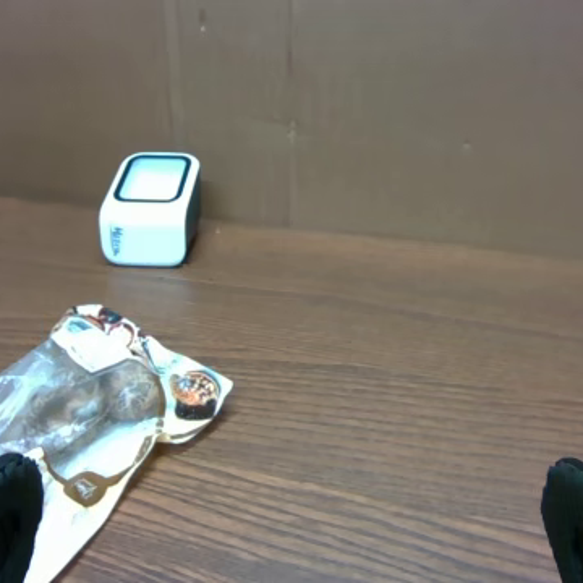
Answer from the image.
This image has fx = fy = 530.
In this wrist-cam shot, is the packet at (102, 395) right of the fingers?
Nope
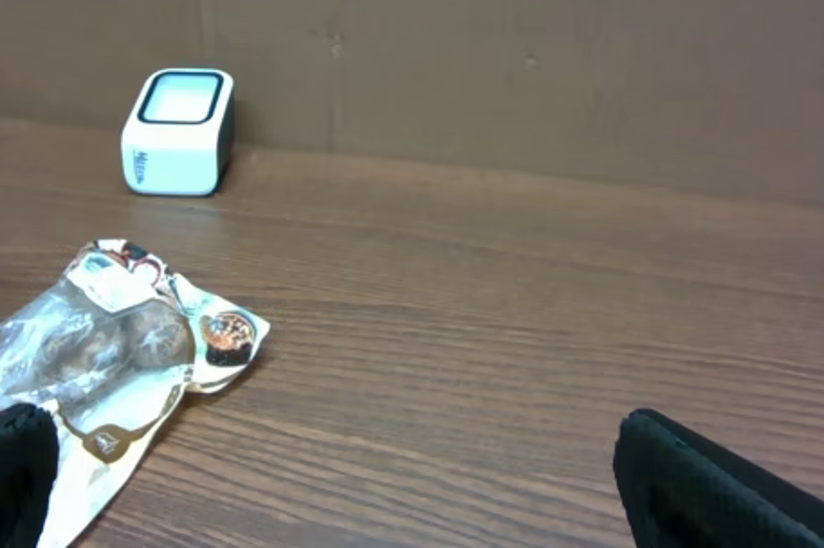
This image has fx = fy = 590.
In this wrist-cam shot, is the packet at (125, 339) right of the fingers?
Nope
